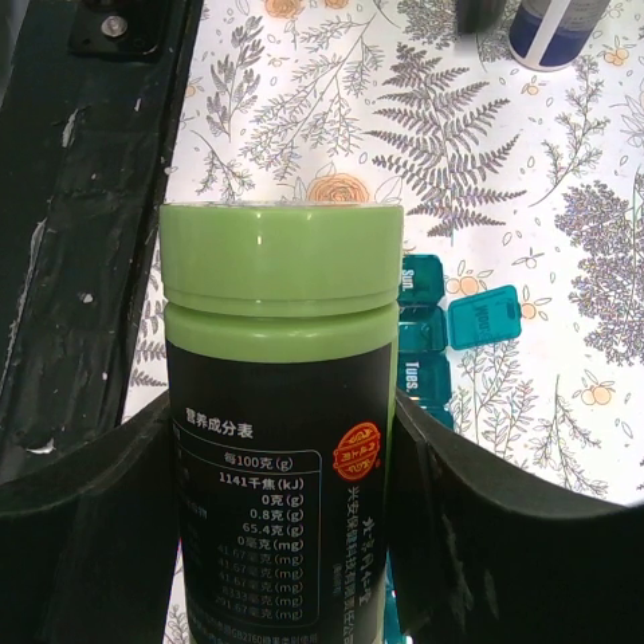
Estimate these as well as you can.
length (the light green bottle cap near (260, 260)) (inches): 2
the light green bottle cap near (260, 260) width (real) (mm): 18
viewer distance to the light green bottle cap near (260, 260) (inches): 3
